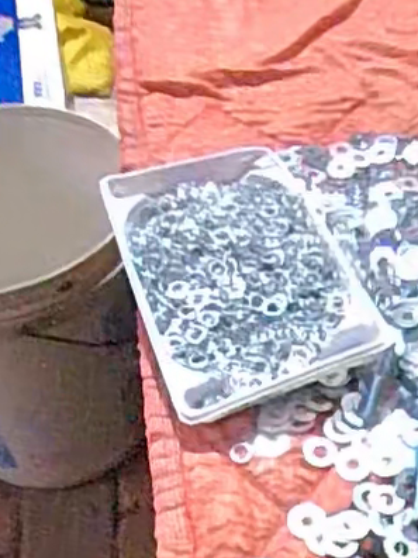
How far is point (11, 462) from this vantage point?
96.5 centimetres

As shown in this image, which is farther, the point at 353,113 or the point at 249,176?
the point at 353,113

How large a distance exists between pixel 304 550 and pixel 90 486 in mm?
563

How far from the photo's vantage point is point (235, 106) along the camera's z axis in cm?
73.3

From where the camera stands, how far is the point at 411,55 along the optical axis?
77.0 centimetres

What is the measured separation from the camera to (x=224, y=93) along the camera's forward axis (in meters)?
0.74

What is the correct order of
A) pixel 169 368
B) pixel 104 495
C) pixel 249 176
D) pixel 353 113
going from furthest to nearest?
1. pixel 104 495
2. pixel 353 113
3. pixel 249 176
4. pixel 169 368

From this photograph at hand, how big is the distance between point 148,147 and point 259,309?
20.3 cm

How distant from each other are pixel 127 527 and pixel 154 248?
0.51 metres

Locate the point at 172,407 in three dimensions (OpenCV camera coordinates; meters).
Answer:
(-0.024, 0.085, 0.539)

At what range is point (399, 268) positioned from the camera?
0.59m

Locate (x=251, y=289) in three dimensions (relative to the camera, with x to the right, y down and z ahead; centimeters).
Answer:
(3.0, 0.8, 58.0)

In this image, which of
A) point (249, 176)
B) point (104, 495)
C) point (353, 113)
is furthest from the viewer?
point (104, 495)

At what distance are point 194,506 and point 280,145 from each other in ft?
1.08

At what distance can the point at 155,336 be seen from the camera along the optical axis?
0.57m

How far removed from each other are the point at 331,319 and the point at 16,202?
19.38 inches

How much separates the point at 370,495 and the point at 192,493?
112 millimetres

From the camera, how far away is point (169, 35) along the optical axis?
0.79 m

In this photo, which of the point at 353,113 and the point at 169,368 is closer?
the point at 169,368

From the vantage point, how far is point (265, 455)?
1.707ft

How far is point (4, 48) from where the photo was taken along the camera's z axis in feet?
3.51

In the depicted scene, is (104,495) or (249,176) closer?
(249,176)

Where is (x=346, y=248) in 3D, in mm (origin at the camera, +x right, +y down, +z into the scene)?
(103, -22, 611)
